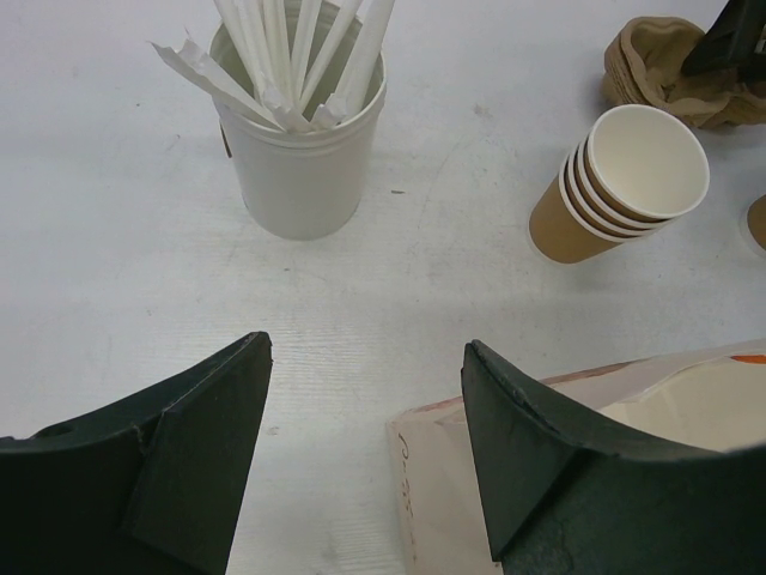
the kraft cup near (648, 168) horizontal side vs hand: right
the kraft cup near (648, 168) distance along gripper axis: 206 mm
